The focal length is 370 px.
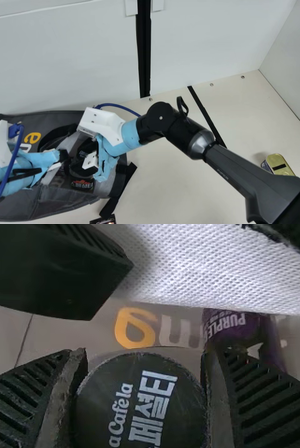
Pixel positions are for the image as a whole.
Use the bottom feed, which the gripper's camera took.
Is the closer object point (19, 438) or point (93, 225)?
point (19, 438)

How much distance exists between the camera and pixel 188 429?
0.100 metres

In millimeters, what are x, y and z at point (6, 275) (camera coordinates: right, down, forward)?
(-32, -14, 85)

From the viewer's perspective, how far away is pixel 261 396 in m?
0.089

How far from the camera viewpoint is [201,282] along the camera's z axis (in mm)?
113

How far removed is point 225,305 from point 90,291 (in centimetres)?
4.4

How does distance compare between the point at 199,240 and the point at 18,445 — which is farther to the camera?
the point at 199,240

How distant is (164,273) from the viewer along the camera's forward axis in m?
0.113

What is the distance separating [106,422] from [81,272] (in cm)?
4.1

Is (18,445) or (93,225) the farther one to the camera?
(93,225)

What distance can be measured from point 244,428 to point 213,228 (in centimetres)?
5.3

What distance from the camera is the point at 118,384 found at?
10.1 centimetres

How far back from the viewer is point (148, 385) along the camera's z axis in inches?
3.98

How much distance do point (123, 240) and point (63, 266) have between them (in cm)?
2.4

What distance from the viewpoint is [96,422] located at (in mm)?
101

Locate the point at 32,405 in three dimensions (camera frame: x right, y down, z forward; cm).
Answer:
(-3.0, 1.7, 9.4)

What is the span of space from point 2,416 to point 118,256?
0.050 meters

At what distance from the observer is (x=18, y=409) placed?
0.091 m

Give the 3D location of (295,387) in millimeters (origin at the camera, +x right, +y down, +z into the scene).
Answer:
(37, 13, 90)

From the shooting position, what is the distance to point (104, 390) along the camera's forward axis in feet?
0.333
